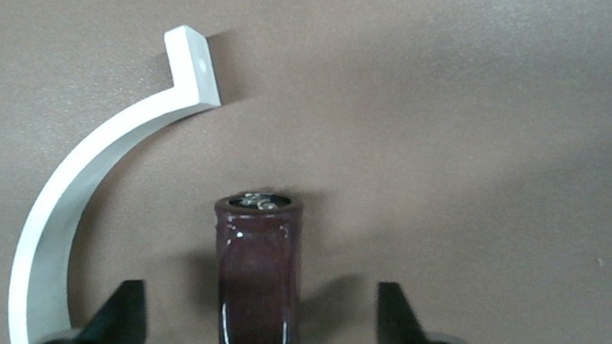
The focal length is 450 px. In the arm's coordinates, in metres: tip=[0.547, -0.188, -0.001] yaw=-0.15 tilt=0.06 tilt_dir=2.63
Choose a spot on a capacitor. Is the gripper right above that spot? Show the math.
Capacitor: at (259, 290)
Where the gripper would land: (260, 311)
Offset right in the image ≈ 0.002 m
Offset up in the image ≈ 0.015 m
Image right, in the arm's axes = (cos(yaw), sin(yaw)) = (cos(-0.15), sin(-0.15)) = (0.989, -0.149)
Image up, in the arm's axes = (-sin(yaw), cos(yaw)) = (0.149, 0.989)
Move = offset right · image right + offset up · image up = 0.002 · (0.989, -0.149) + 0.015 · (0.149, 0.989) = (0.004, 0.015) m
New position = tip + move = (0.547, -0.188) + (0.004, 0.015) = (0.551, -0.173) m
Distance to move = √(0.004² + 0.015²) = 0.016 m
Lined up (within 0.02 m)? 0.016 < 0.02, so yes
